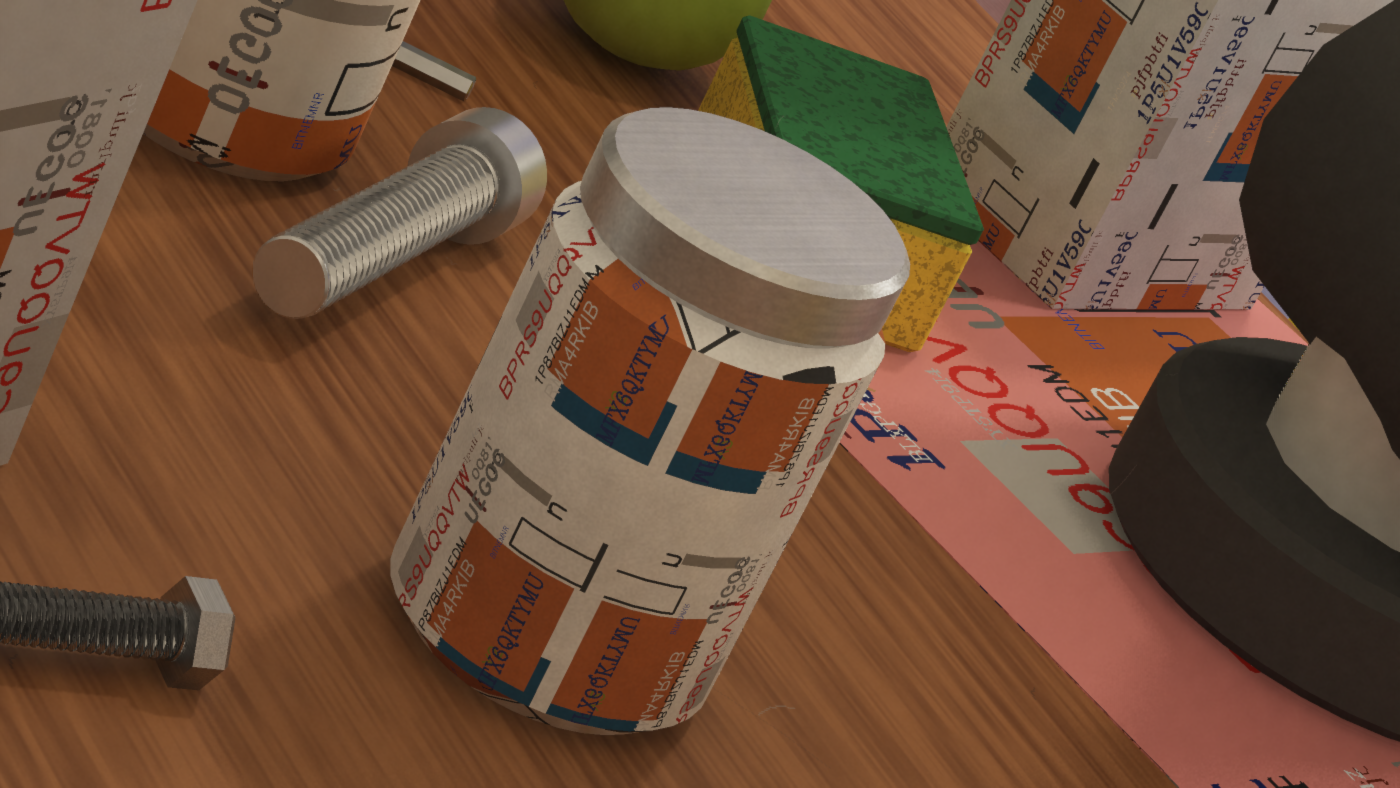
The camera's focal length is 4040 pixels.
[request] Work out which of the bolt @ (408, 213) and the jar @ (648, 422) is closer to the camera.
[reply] the jar
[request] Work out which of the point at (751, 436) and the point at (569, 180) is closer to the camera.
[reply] the point at (751, 436)
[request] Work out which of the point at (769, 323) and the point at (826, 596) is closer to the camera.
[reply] the point at (769, 323)
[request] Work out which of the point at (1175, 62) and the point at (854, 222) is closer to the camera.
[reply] the point at (854, 222)
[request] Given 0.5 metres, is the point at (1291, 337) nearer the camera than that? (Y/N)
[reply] N
